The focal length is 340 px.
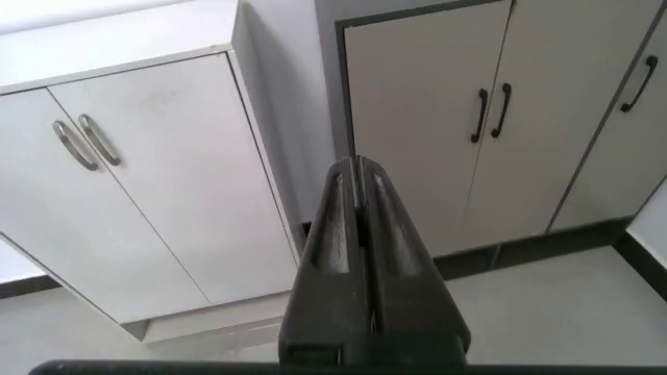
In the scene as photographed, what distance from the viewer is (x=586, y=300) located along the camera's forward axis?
3.437 feet

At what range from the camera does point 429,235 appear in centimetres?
104.4

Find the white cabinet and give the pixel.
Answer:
(156, 188)

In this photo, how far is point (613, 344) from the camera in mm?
971

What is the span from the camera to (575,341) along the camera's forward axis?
979mm

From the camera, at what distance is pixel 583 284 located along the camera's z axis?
1081mm

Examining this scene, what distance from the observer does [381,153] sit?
74.2 cm

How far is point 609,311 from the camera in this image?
40.42 inches
